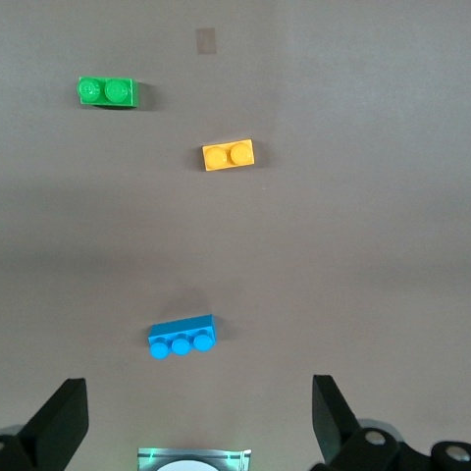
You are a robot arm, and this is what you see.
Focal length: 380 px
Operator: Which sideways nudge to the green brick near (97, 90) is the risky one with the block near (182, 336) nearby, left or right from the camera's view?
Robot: right
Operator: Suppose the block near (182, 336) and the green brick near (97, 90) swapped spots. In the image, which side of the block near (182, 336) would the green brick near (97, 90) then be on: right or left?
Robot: right
